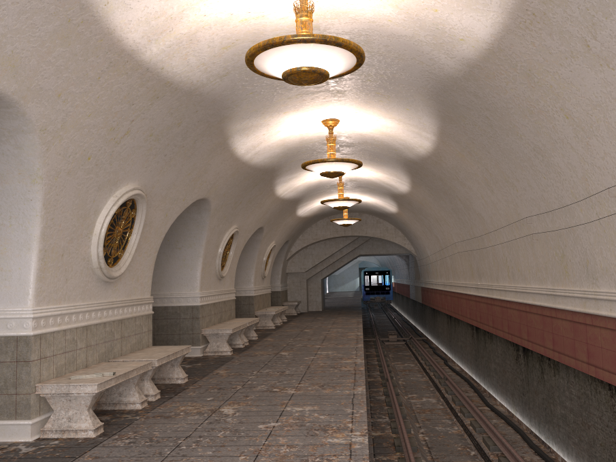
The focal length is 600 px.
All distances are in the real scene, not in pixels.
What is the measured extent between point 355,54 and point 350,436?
334cm

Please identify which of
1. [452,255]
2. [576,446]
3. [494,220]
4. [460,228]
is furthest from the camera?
[452,255]

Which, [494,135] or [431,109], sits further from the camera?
[431,109]

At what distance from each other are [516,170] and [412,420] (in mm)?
5258

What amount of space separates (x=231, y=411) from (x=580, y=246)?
4.23 metres

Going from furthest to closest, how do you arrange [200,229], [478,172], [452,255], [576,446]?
[452,255] > [200,229] > [478,172] > [576,446]

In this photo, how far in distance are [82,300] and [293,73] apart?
3693mm

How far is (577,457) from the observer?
24.1ft

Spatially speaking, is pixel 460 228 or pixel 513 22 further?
pixel 460 228

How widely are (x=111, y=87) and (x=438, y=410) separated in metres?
8.70

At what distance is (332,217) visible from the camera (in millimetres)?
24240

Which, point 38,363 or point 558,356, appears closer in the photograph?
point 38,363

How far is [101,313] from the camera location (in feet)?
23.9

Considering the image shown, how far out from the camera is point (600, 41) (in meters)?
4.25

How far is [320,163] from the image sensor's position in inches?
374

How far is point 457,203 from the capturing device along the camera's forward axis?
464 inches

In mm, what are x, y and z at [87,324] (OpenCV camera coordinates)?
(-2489, 1052, 6871)

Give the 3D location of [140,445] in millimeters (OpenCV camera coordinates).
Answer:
(-1486, 1903, 5407)

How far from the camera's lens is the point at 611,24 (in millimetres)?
4014

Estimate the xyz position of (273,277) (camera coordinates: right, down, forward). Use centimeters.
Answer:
(-133, 184, 2370)

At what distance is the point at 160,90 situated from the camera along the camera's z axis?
6322 millimetres

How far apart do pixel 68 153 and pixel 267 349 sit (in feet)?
24.9

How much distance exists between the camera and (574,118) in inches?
211
